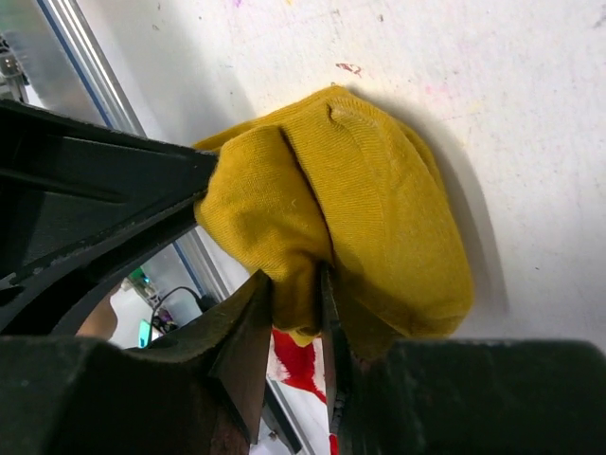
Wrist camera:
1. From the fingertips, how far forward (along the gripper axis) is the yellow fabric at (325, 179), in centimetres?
Around 0.7cm
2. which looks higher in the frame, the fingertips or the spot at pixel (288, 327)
The fingertips
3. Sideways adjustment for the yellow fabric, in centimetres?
Right: 1.0cm
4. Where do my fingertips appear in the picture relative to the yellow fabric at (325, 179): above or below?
Below
